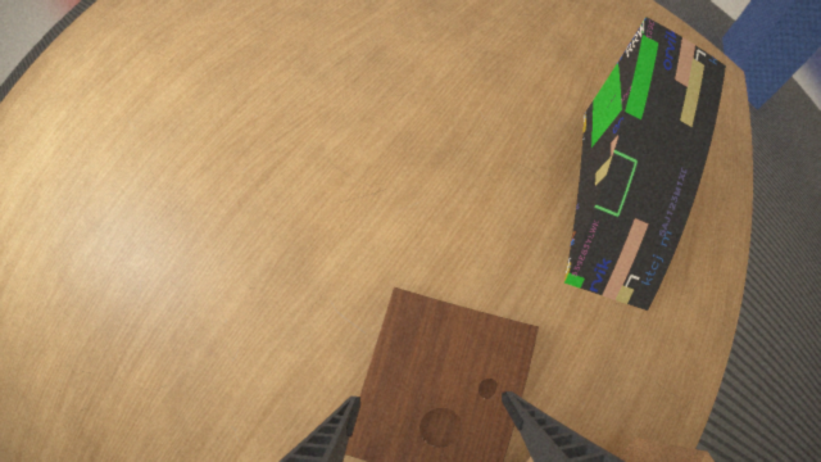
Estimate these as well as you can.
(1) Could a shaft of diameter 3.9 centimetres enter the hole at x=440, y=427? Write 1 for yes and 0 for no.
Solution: 0
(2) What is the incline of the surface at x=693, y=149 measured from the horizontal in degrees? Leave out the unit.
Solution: 36
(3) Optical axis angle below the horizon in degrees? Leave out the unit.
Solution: 69
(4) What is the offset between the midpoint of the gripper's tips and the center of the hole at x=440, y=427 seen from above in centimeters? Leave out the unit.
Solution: 2.1
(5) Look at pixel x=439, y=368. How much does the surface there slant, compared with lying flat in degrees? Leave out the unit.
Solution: 0
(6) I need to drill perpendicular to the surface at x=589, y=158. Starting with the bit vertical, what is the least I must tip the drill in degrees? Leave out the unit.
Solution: 90
